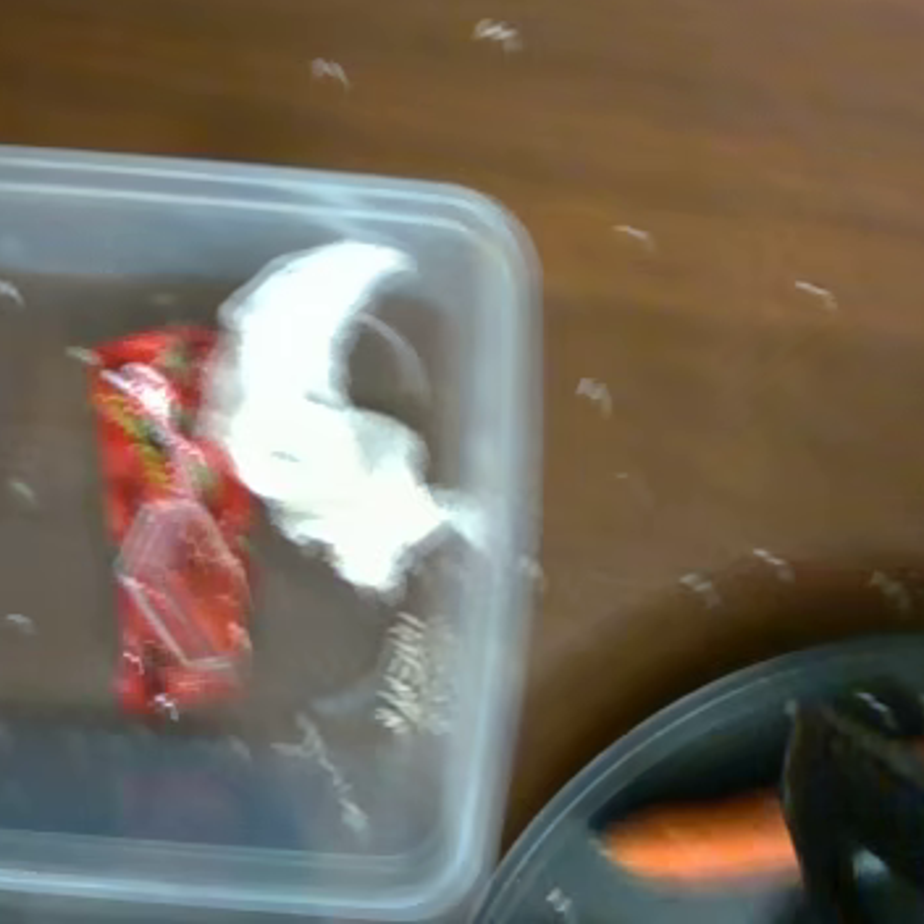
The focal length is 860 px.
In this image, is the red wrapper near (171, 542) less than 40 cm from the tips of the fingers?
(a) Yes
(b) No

(a)

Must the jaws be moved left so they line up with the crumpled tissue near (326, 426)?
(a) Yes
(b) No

(a)

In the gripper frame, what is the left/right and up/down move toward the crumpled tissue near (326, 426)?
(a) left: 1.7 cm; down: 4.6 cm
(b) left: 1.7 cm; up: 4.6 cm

(a)

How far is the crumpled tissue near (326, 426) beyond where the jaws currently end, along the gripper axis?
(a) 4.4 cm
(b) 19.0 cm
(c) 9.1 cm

(b)

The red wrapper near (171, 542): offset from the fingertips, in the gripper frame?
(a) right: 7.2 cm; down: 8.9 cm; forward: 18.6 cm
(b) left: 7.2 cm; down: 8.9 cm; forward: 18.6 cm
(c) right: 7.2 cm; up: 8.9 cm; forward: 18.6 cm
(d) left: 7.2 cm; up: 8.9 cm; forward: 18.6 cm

(b)

